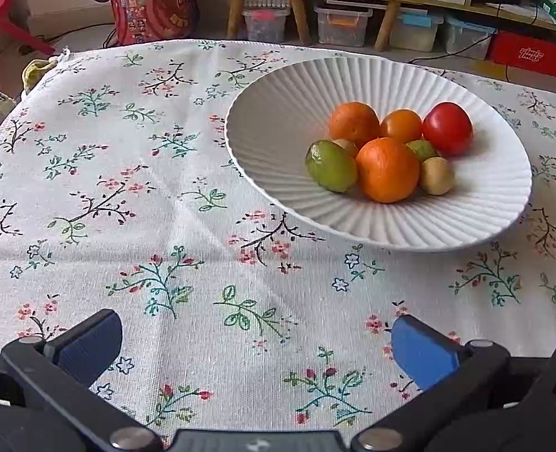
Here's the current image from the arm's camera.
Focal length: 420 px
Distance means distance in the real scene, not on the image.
Can you measure the spot at (34,102) to the spot at (363,419)?
around 381mm
How far is the spot at (524,294) from the spot at (250,357)?
around 170mm
Quick one: depth of the spot at (384,293)?
around 233mm
